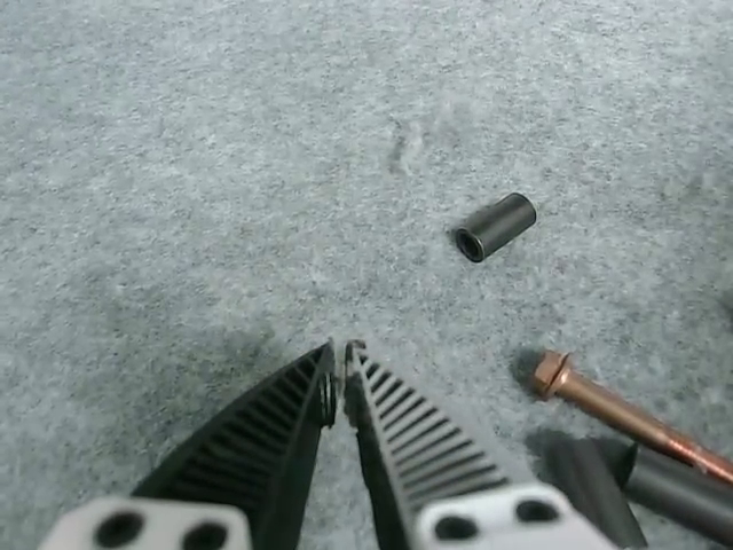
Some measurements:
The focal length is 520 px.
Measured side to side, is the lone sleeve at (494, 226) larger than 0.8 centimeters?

yes

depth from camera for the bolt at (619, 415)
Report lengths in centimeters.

~18.0 centimeters

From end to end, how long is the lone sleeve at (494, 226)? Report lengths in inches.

~1.5 inches

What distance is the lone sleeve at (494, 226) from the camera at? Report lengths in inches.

~9.0 inches

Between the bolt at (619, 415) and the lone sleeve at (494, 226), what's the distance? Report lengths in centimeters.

~9.1 centimeters

